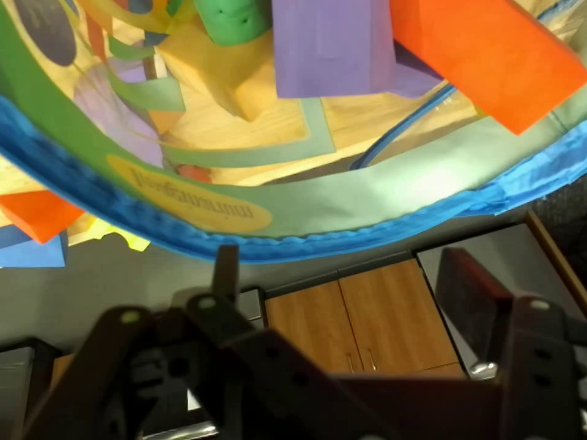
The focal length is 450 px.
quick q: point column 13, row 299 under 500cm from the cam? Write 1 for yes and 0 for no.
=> 1
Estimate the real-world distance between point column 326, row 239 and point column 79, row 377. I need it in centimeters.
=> It's about 17.0cm.
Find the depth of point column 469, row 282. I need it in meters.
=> Roughly 0.148m from the viewpoint.
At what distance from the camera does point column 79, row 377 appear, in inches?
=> Looks like 3.4in.
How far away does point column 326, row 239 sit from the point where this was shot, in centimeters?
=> Close to 24.4cm.
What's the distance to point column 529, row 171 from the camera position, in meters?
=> Maybe 0.252m.
